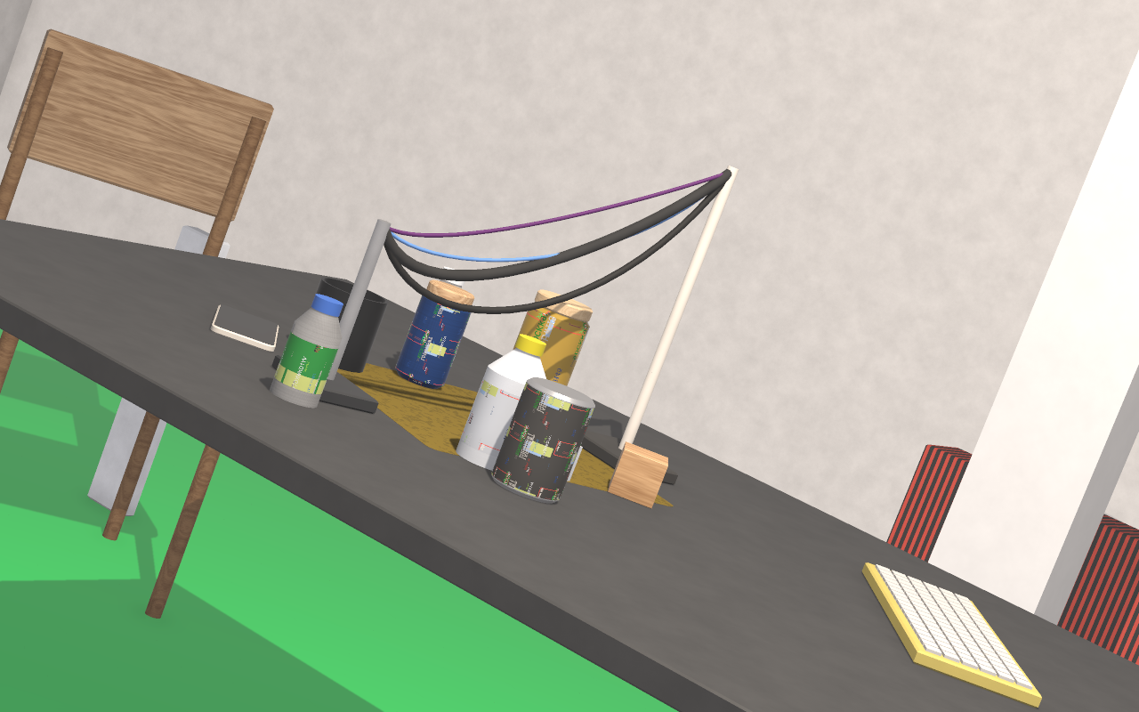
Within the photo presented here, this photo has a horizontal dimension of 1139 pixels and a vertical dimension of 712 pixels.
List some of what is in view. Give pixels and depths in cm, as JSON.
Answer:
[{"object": "cube", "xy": [638, 474], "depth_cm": 238.5}, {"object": "bottle", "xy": [309, 353], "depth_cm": 222.4}]

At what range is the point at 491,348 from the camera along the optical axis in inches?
246.81

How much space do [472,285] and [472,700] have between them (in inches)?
98.26

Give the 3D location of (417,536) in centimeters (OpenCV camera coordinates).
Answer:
(-13.2, 15.6, 192.2)

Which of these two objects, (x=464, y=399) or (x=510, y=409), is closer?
(x=510, y=409)

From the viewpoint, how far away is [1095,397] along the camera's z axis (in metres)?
3.541

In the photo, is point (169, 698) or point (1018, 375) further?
point (1018, 375)

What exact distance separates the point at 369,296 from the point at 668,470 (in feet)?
1.316

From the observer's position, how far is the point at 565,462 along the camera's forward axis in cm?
220.9

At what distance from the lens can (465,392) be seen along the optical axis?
2660 millimetres

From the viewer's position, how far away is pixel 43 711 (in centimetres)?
314.7

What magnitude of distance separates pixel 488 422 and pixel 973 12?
12.596 feet

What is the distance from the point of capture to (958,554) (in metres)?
3.642

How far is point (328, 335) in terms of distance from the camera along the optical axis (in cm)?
222.6

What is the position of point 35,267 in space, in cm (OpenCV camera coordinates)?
(-58.5, -9.7, 242.2)

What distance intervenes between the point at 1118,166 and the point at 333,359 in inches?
68.86

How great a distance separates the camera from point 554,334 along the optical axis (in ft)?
8.455

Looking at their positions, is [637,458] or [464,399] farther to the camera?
[464,399]
